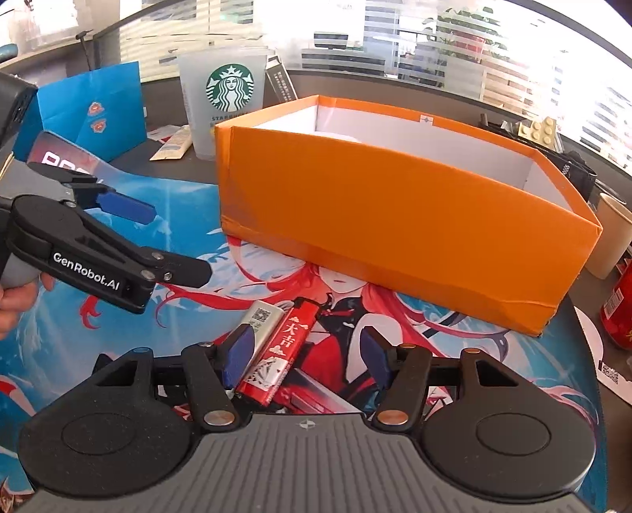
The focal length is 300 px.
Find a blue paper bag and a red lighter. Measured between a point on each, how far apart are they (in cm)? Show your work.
Blue paper bag: at (91, 107), depth ≈ 37.5 cm
Red lighter: at (283, 351), depth ≈ 15.4 cm
Gap in the image plane ≈ 50.1 cm
Depth gap = 37.5 - 15.4 = 22.1 cm
Total distance = √(gap in the image plane² + depth gap²) = √(50.1² + 22.1²) = 54.8 cm
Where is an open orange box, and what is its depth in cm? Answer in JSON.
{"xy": [375, 217], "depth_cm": 18.3}
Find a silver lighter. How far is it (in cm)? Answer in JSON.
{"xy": [261, 320], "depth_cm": 17.1}
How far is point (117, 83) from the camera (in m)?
0.41
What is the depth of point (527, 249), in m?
0.14
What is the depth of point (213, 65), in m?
0.32
